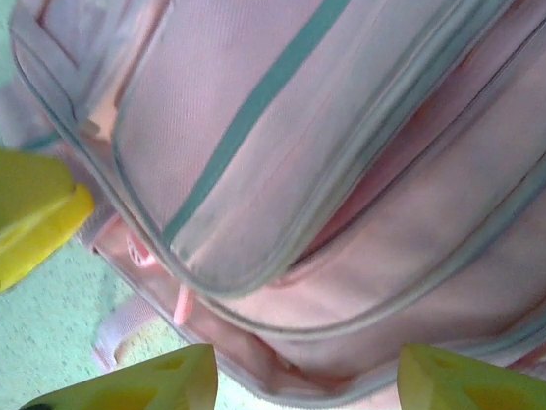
Q: If each half of the frame held a separate inventory, which half's inventory, left or right, would be missing the pink strap seen at (135, 313)? Answer in JSON.
A: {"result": "right"}
Q: In an image editor, if I drag the pink strap seen at (135, 313) horizontally until it overlaps the gripper, which direction, right or left, do I drag? Answer in JSON.
A: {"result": "right"}
